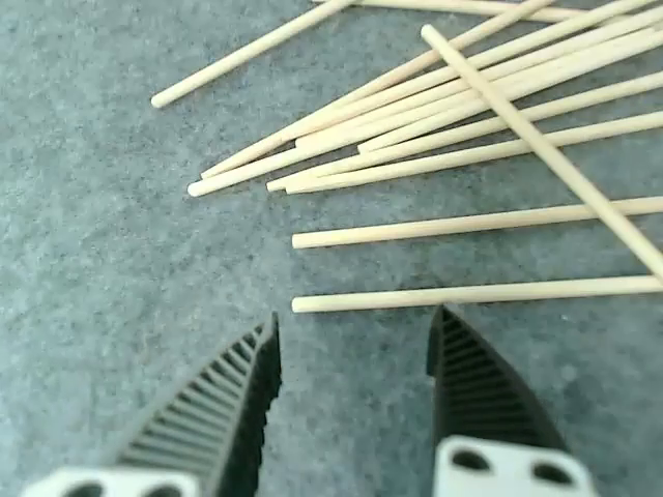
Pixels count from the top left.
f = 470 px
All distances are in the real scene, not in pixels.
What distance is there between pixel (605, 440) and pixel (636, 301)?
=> 1.8 inches
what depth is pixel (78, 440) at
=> 6.5 inches
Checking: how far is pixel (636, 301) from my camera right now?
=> 6.1 inches
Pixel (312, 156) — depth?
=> 7.5 inches
